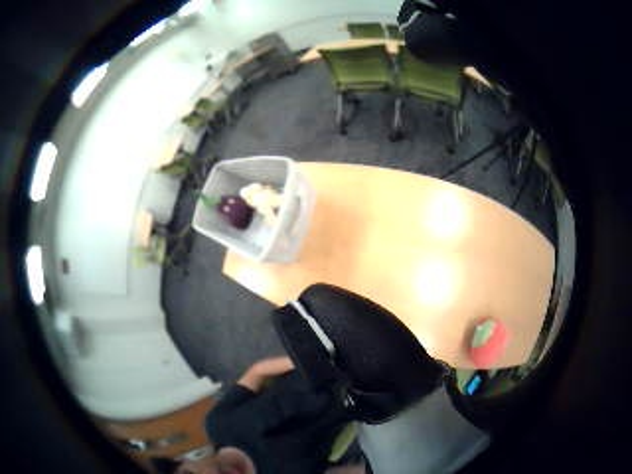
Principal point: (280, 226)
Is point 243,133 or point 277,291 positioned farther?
point 243,133

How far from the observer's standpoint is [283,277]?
0.457 m

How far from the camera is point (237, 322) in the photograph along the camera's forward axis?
1.414m

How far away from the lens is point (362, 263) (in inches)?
13.89

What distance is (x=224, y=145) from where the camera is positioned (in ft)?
7.313

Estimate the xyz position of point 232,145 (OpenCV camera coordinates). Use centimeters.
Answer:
(-73.8, -124.5, 209.5)

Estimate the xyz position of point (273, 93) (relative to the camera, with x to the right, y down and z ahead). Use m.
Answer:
(-0.115, -2.137, 1.950)

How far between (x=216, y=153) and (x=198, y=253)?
5.422 ft

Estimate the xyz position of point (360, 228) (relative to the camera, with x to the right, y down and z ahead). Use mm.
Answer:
(208, 4, 372)

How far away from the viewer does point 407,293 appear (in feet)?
0.917

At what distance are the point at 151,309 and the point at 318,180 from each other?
3714mm

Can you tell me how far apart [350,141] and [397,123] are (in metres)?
0.444

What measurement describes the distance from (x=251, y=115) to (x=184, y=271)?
2676 mm

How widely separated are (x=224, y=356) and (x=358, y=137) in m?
2.775

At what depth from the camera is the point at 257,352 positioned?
123.1 centimetres

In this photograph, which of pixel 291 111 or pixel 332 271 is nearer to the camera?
pixel 332 271

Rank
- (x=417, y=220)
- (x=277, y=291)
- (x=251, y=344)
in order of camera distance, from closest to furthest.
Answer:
(x=417, y=220) → (x=277, y=291) → (x=251, y=344)

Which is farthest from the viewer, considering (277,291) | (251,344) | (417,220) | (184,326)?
(184,326)

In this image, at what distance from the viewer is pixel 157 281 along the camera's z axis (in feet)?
7.744

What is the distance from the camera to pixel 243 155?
1.879 meters

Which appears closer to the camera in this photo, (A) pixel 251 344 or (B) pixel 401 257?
(B) pixel 401 257

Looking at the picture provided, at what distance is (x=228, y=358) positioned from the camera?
1396 mm

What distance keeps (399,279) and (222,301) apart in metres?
1.760
